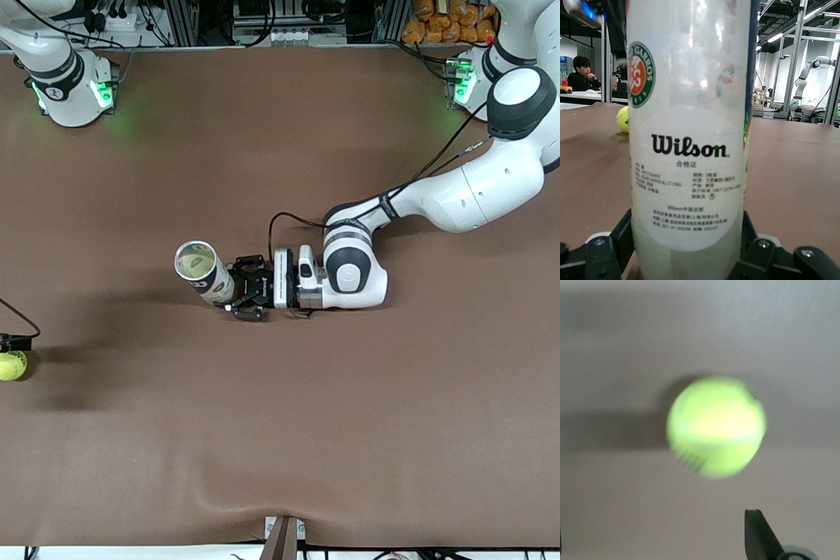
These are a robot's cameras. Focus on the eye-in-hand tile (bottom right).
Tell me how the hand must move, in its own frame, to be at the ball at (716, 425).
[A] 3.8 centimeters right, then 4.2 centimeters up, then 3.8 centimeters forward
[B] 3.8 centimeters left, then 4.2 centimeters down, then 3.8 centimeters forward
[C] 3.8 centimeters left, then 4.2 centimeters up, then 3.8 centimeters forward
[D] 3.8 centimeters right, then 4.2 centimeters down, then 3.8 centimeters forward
[A]

